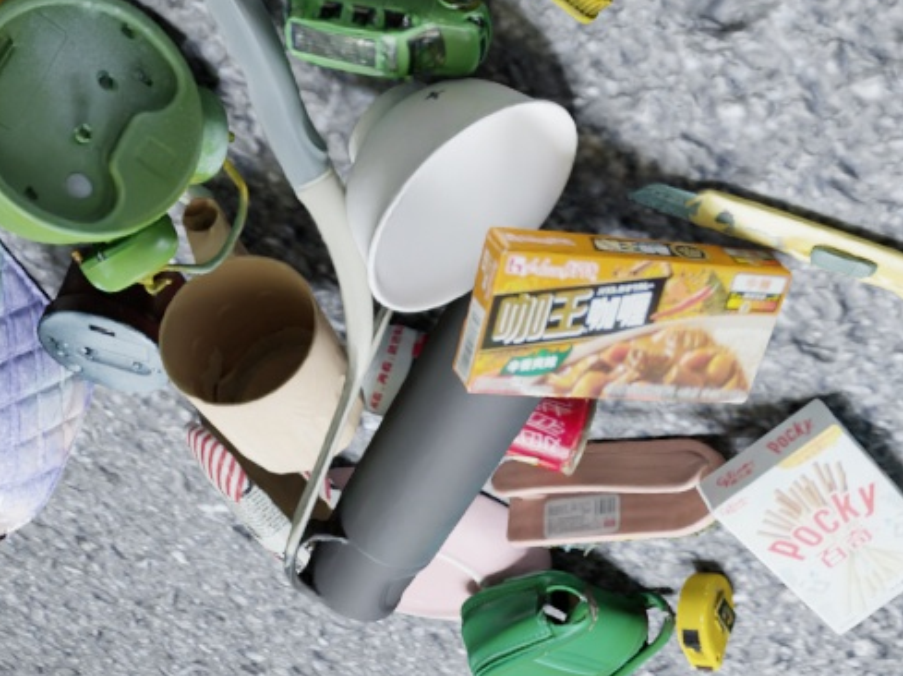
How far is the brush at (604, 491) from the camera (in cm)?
100.7
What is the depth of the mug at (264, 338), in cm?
89.8
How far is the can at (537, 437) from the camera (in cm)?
96.3
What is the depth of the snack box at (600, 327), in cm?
80.5
